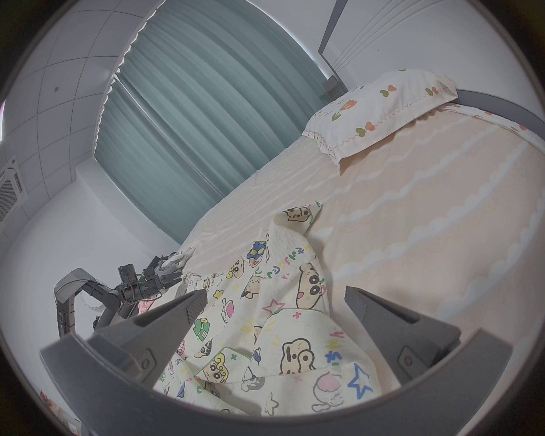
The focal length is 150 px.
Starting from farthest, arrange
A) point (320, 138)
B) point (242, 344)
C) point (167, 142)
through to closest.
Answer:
point (167, 142) → point (320, 138) → point (242, 344)

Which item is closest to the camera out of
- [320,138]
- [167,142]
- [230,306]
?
[230,306]

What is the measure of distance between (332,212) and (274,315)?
0.17 meters

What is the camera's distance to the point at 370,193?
0.646 ft

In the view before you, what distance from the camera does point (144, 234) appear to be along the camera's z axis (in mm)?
2099

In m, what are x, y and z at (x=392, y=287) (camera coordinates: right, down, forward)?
(0.108, 0.062, 0.101)

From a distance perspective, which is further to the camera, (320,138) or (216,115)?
(216,115)

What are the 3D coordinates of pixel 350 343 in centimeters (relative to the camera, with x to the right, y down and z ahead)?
(5.9, 9.4, 8.2)

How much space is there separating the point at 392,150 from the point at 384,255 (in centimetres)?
22.3

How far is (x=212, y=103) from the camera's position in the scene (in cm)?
114.6

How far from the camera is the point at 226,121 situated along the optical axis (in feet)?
4.10

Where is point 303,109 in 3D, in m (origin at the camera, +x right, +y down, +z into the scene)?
(0.299, -1.027, 1.187)

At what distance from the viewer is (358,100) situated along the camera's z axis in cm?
26.4

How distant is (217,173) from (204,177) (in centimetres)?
18.2

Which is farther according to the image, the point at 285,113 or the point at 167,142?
the point at 167,142

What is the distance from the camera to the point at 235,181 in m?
1.62

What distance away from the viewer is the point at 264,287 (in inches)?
6.60

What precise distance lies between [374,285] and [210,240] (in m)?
0.65

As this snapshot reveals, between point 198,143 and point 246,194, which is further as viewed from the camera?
point 198,143

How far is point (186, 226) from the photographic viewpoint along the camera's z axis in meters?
2.14

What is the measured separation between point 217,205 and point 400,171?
1450 millimetres

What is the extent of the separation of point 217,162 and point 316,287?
1.66m

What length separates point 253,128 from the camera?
1284 mm
